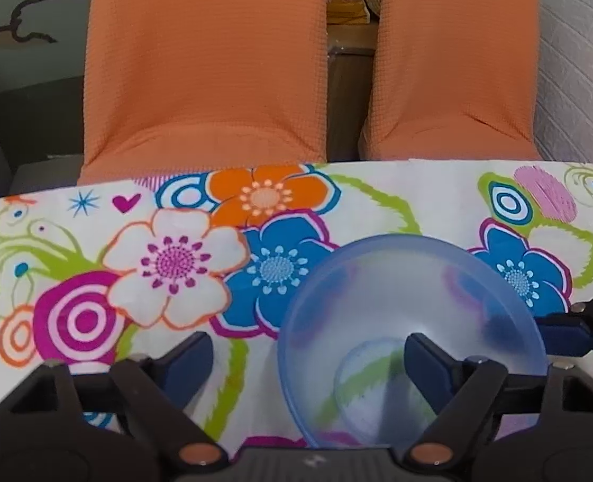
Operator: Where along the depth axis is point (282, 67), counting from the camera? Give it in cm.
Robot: 54.3
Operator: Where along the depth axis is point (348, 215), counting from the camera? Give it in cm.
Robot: 21.2
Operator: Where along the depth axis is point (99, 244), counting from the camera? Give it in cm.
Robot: 18.5
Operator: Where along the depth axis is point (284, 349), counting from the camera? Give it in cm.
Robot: 12.9
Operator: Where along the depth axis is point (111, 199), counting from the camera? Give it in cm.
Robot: 20.3
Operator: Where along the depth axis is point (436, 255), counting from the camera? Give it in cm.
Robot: 14.9
